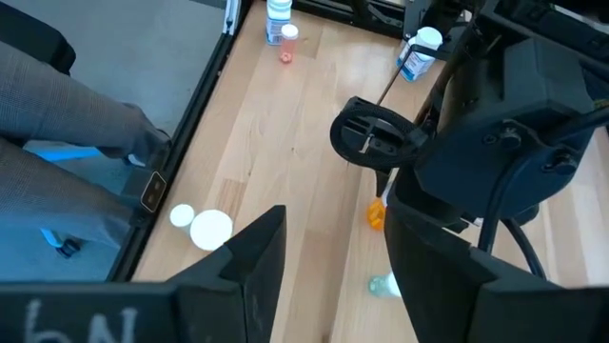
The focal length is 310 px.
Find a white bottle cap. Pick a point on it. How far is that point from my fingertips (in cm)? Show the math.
Where the fingertips would meet: at (334, 222), depth ≈ 10.9 cm
White bottle cap: at (428, 38), depth ≈ 49.8 cm
Forward = object depth - fingertip depth = 49.8 - 10.9 = 38.9 cm
Right of the fingertips ≈ 19.0 cm
Down from the fingertips ≈ -22.9 cm
Distance = sqrt(forward^2 + right^2 + down^2) = sqrt(38.9^2 + 19.0^2 + (-22.9)^2) = 49.0 cm
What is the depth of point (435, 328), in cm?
7.4
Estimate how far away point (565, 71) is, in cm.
13.5
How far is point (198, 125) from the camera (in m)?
0.472
